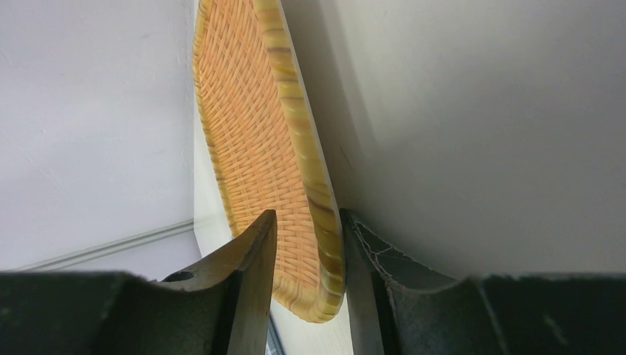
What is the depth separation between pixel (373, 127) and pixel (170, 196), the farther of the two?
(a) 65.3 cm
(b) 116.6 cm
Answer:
a
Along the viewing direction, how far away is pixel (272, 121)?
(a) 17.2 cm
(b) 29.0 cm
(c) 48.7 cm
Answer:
a
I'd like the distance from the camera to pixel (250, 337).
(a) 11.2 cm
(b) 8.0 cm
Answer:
b
